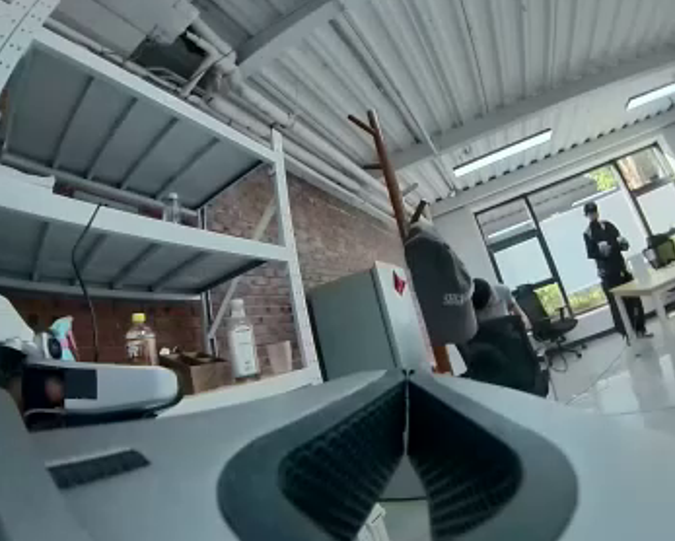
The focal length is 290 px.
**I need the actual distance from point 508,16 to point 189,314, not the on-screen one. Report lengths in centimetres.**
About 279 cm apart.

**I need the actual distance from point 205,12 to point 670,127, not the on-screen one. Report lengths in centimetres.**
About 598 cm apart.

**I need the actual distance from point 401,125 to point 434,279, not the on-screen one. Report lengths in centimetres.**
About 256 cm apart.

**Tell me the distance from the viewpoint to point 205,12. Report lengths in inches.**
It's 53 in away.

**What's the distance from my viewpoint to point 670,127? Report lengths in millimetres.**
It's 2336 mm away.

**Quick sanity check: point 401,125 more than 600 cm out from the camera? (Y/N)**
N

